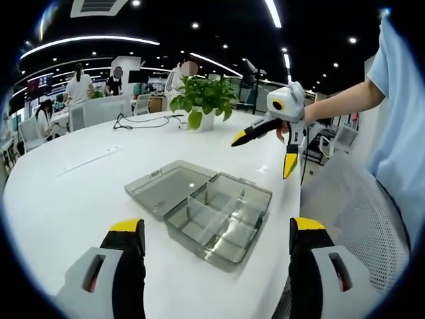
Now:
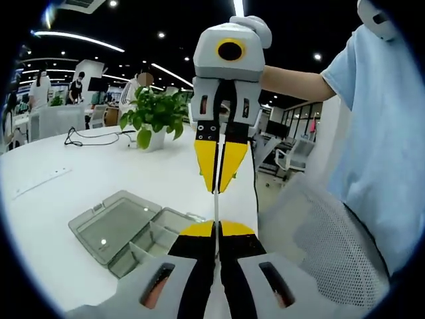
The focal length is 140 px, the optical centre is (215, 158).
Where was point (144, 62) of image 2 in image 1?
[182, 52]
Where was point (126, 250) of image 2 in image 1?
[183, 205]
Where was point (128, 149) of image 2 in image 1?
[179, 130]
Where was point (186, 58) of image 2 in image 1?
[225, 46]
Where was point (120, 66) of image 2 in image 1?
[158, 58]
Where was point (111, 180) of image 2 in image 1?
[165, 154]
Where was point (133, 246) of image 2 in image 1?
[191, 201]
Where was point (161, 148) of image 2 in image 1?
[211, 129]
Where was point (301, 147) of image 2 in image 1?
[344, 135]
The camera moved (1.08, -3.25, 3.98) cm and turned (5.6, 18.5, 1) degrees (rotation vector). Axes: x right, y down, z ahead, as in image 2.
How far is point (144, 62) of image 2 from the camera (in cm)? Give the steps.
In image 1: (182, 52)
Lens distortion: too large to triangulate
Depth ≈ 361.5 cm
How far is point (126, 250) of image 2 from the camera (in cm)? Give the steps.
In image 1: (183, 205)
Lens distortion: too large to triangulate
Depth ≈ 13.1 cm
